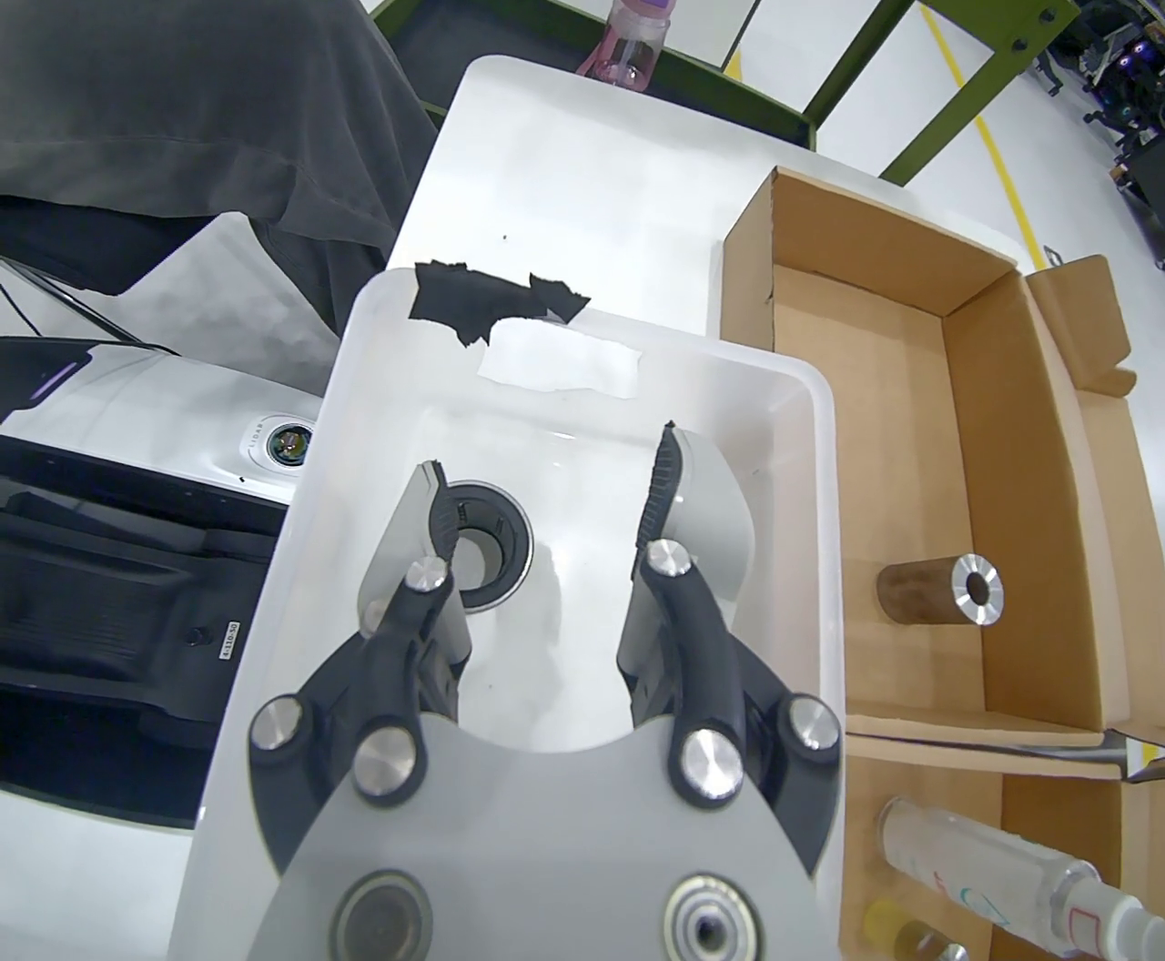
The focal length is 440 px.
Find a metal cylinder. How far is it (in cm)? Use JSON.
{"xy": [941, 592], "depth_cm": 23.1}
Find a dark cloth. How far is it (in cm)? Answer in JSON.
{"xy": [183, 118], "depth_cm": 30.9}
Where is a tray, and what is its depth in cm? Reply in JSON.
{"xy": [364, 318], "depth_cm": 16.1}
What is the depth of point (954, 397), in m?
0.334
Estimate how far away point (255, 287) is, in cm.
87.1
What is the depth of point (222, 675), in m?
0.463
